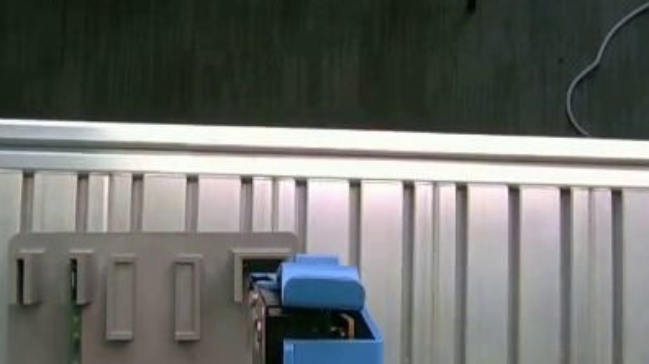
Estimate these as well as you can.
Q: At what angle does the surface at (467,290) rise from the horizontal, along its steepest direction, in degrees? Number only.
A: 0
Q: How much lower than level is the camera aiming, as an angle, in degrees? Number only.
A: 80
